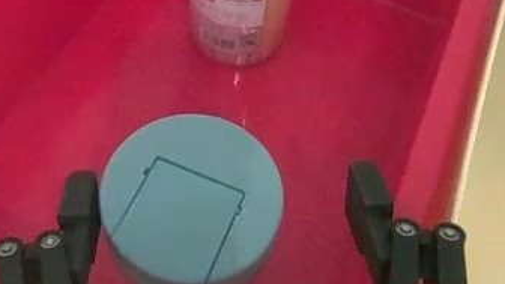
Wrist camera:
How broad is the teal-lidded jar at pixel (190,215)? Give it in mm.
50mm
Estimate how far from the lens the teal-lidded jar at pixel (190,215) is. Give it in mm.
154mm
